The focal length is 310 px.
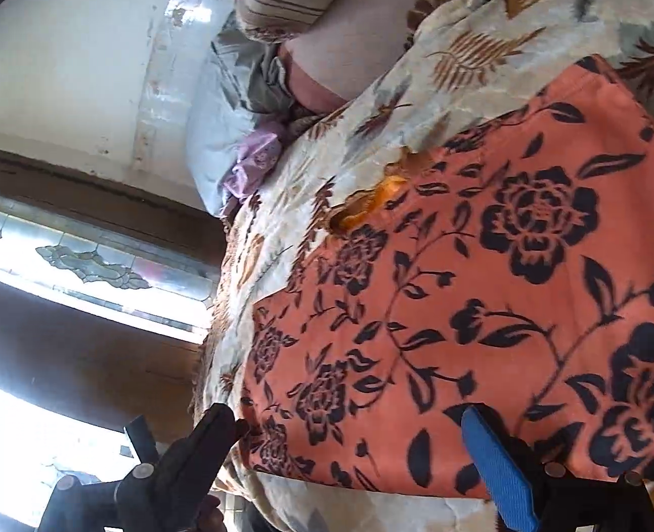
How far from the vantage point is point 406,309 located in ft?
0.686

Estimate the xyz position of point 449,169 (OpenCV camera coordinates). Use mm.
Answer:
(99, -82, 234)

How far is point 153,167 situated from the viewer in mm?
1231

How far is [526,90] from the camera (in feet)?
0.666

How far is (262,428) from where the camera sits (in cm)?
31.7

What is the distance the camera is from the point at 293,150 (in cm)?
68.4

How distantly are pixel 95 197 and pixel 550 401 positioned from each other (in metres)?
1.563

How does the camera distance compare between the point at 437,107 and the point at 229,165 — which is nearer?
the point at 437,107

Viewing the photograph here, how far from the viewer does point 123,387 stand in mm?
920

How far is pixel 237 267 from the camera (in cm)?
80.6

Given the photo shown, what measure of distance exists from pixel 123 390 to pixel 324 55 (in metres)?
1.216

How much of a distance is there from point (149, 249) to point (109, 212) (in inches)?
10.84

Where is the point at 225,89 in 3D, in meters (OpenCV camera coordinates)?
(-0.270, -0.478, 0.703)

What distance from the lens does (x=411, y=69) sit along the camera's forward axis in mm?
399

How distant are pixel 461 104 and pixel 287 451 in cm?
39.3

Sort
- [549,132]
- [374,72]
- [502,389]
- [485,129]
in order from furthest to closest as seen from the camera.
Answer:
1. [374,72]
2. [485,129]
3. [549,132]
4. [502,389]

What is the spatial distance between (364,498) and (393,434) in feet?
0.263

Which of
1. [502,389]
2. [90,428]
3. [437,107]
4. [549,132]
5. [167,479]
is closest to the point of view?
[167,479]

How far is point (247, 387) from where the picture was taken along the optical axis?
379mm

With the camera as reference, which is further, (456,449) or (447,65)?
(447,65)

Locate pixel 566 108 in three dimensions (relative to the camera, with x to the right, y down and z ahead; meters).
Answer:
(0.153, -0.114, 0.141)

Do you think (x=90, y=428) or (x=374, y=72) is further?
(x=90, y=428)

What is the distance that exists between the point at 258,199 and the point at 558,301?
0.768 m
